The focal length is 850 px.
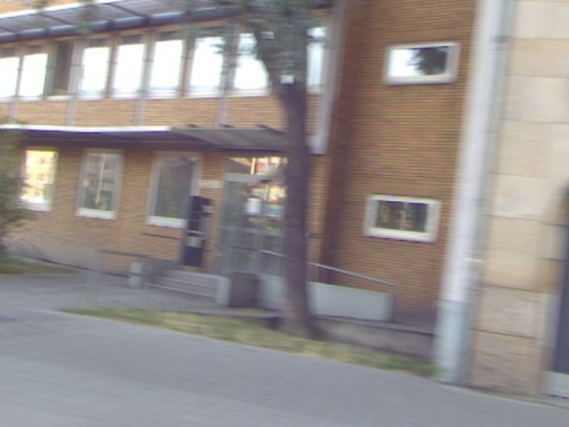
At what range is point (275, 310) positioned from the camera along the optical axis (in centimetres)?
1670

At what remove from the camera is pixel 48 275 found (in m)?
19.4

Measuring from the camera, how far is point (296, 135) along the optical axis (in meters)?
13.6

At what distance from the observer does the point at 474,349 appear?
10676 millimetres

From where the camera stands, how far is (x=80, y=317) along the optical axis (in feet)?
40.7

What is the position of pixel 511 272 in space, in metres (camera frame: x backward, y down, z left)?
(-10.67, 0.71, -2.83)

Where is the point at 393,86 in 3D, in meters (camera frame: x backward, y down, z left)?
(-17.95, -2.54, -2.28)

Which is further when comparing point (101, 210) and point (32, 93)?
point (32, 93)

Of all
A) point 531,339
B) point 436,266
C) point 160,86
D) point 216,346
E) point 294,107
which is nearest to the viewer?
point 531,339

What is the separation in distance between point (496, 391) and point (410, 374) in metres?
1.25

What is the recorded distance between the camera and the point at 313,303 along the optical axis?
52.5 feet

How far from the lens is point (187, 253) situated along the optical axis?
1931cm

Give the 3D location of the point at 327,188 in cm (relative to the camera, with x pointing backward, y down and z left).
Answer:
(-1810, -50, -91)

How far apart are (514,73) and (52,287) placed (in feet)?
31.6

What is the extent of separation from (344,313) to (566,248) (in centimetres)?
544

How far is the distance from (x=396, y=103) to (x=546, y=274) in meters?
7.76

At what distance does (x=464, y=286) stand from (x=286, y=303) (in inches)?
138

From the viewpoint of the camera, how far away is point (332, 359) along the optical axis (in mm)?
11658

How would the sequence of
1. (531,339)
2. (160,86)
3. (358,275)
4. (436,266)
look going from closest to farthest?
1. (531,339)
2. (436,266)
3. (358,275)
4. (160,86)

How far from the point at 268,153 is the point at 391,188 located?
3114mm

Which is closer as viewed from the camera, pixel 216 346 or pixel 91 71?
pixel 216 346

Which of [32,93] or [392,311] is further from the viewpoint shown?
[32,93]

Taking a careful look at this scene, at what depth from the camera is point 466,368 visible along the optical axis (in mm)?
10865
